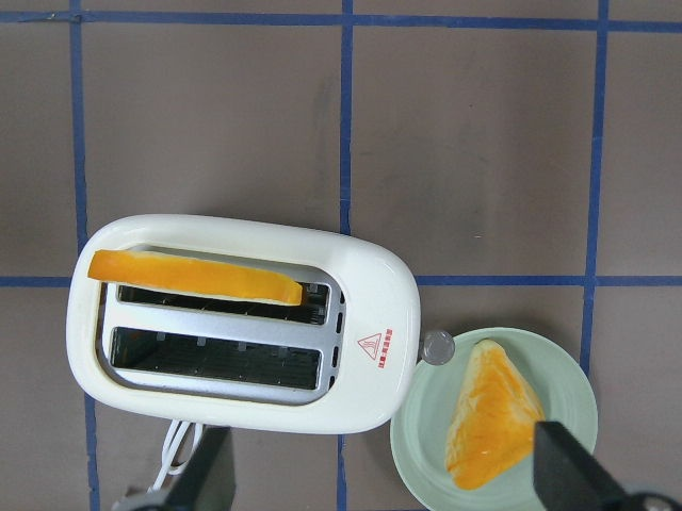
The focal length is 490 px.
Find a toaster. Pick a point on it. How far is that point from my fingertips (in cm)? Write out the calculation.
Where the fingertips would meet: at (380, 437), depth ~ 16.0 cm
Toaster: at (323, 364), depth ~ 31.2 cm
Forward = object depth - fingertip depth = 31.2 - 16.0 = 15.2 cm
Right of the fingertips ~ -2.6 cm
Down from the fingertips ~ 1.1 cm
Distance = sqrt(forward**2 + right**2 + down**2) = sqrt(15.2**2 + (-2.6)**2 + 1.1**2) = 15.5 cm
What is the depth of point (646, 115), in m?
0.466
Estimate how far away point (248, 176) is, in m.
0.457
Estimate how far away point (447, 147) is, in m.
0.462
